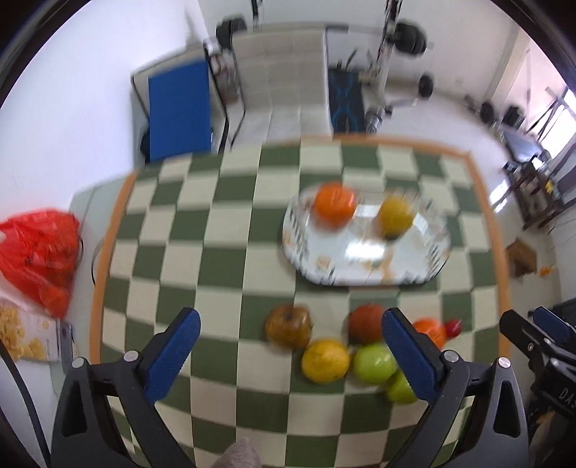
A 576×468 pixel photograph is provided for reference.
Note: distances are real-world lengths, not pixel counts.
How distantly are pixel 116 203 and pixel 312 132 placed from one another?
0.752m

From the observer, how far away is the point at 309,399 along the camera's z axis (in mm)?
258

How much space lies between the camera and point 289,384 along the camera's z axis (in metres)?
0.268

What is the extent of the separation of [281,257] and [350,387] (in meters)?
0.222

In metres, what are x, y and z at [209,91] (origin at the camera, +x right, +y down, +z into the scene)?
(-0.353, -0.675, 0.762)

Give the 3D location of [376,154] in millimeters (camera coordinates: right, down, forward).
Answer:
(175, -177, 393)

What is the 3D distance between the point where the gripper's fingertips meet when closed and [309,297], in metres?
0.188

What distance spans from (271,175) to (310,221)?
0.121 metres

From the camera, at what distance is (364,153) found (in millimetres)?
397

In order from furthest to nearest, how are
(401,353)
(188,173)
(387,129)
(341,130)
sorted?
1. (387,129)
2. (341,130)
3. (188,173)
4. (401,353)

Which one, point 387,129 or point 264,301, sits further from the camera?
point 387,129

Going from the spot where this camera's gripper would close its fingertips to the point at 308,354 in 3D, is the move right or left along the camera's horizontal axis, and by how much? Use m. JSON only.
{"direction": "right", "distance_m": 0.023}

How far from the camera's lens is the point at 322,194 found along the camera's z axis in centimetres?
31.0

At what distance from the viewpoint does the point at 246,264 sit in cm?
33.7

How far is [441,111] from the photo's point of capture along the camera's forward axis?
1.450 m

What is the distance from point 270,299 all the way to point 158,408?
0.970 ft

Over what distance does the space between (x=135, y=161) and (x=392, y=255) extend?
109.2 centimetres

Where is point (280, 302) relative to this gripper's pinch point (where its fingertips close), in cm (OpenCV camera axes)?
(-1.2, 5.1, 18.1)

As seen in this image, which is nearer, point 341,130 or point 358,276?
point 358,276

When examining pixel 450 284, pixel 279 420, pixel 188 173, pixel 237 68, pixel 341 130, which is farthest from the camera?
pixel 341 130

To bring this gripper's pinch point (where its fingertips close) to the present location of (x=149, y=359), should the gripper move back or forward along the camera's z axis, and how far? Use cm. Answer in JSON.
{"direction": "back", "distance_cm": 6.9}

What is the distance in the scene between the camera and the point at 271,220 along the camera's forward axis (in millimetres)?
359

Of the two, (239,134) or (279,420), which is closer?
(279,420)

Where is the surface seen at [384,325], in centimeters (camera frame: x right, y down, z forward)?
(4.9, 4.2, 10.0)

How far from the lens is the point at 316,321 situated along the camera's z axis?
0.298 meters

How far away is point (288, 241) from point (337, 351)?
0.542 feet

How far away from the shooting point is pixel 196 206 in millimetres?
384
